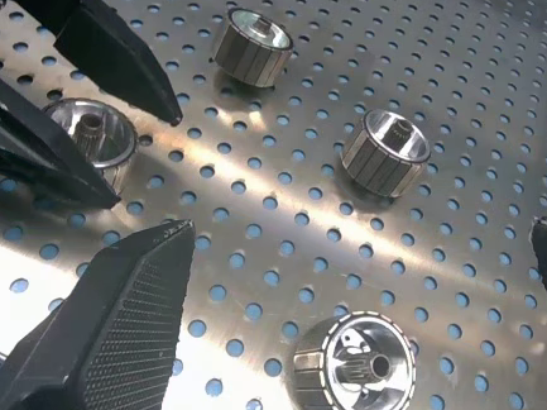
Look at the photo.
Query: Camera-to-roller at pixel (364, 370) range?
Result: 16.2 cm
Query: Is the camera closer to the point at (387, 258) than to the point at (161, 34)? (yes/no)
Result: Yes
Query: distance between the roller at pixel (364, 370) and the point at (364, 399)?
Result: 1.4 cm
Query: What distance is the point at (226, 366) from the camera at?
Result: 18.1 cm
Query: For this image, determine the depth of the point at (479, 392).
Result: 19.5 cm
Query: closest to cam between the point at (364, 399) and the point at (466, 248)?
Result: The point at (364, 399)
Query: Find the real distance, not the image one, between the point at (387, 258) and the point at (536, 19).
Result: 25.2 cm
